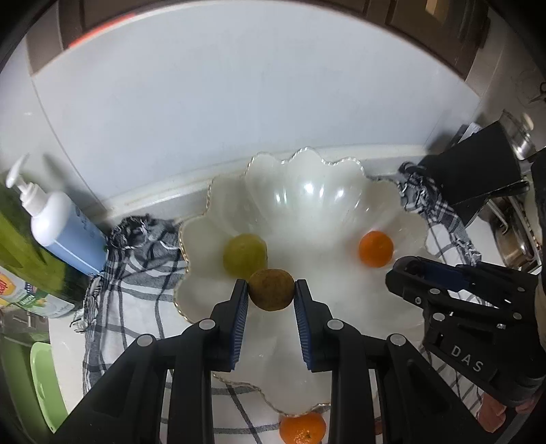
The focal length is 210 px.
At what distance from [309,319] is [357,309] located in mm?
173

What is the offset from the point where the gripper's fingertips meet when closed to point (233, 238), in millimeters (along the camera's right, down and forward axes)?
(-36, -29, 75)

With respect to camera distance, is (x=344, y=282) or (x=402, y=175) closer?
(x=344, y=282)

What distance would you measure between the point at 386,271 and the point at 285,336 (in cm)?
15.1

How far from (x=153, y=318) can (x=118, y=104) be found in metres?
0.226

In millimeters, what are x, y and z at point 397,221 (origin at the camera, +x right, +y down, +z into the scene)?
(166, -14, 239)

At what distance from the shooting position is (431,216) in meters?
0.314

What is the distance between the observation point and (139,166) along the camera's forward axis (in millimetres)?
192

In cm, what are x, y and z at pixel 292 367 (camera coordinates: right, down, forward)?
(2.1, 12.9, 16.9)

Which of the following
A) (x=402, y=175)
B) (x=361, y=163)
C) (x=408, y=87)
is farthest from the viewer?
(x=402, y=175)

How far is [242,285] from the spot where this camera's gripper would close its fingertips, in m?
0.023

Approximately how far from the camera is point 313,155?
0.823ft

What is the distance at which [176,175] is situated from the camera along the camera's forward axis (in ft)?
0.749

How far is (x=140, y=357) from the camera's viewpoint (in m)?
0.052

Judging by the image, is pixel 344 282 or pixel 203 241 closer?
pixel 203 241

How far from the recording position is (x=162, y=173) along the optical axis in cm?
21.7

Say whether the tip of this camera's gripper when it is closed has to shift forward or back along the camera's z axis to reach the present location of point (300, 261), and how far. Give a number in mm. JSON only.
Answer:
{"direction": "forward", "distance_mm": 116}

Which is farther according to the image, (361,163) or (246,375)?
(361,163)

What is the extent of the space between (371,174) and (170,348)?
38.0 cm

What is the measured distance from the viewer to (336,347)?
0.065m

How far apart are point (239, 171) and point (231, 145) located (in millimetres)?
36

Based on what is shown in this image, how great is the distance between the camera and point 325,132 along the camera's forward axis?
0.251 metres

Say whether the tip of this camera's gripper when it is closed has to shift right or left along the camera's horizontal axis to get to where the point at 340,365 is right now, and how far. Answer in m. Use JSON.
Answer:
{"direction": "right", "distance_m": 0.022}

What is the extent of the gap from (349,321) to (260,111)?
251 mm

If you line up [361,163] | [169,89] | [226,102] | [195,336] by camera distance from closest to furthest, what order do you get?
[195,336] < [169,89] < [226,102] < [361,163]

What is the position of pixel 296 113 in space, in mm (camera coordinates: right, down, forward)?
(29, -135, 211)

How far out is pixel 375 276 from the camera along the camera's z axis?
0.787 ft
